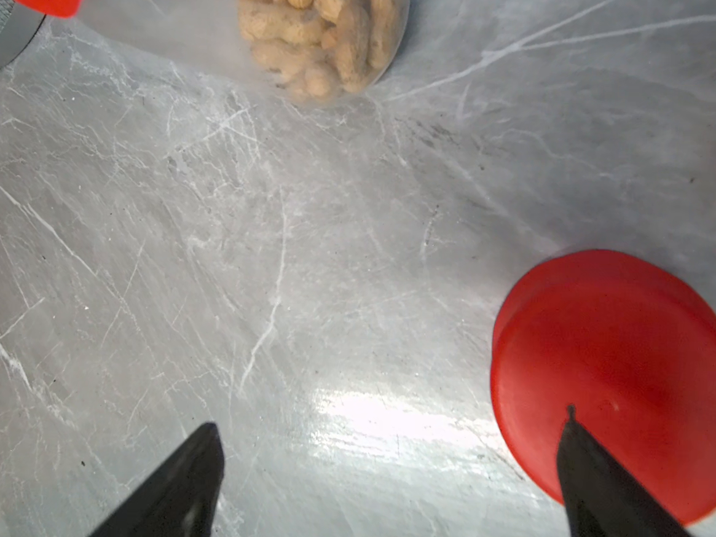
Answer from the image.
In which direction and by how much should the end effector translate sideways to align with the red lid seen at (609, 340)? Use mm. Format: JSON Count left as positive.
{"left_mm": -59}
How much more must the gripper move forward for its fingers to be level with the red lid seen at (609, 340)? Use mm. Format: JSON
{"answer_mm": 23}
